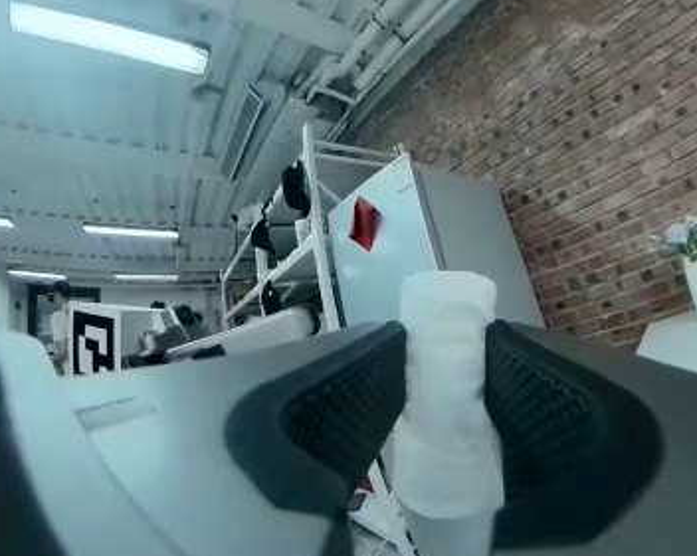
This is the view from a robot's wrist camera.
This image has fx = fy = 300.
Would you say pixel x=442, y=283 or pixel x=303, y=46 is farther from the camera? pixel x=303, y=46
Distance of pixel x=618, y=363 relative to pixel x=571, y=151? approx. 1.217 metres
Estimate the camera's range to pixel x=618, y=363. approx. 0.059 metres
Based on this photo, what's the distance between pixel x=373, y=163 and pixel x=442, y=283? approx. 1.570 metres
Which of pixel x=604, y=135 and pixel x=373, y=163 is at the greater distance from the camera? pixel x=373, y=163
